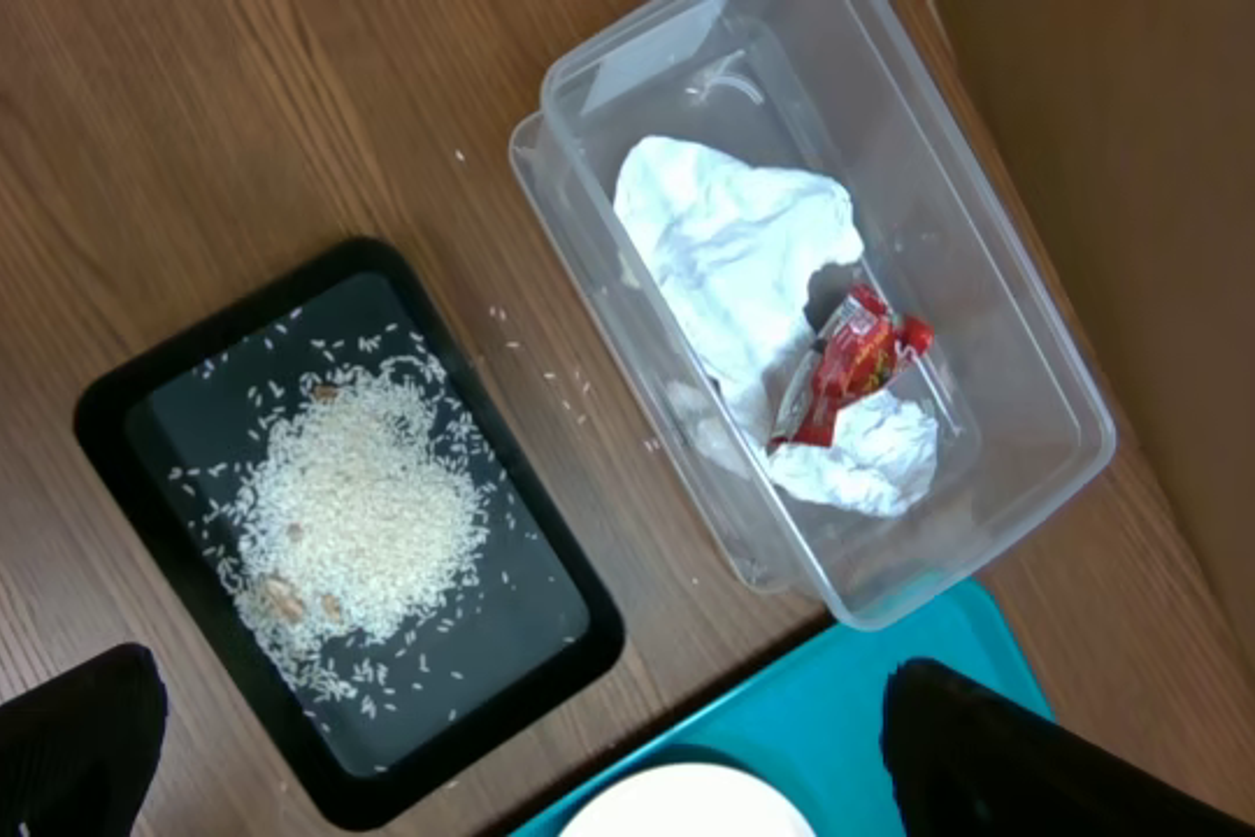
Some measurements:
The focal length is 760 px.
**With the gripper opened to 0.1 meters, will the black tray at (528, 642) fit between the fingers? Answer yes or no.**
no

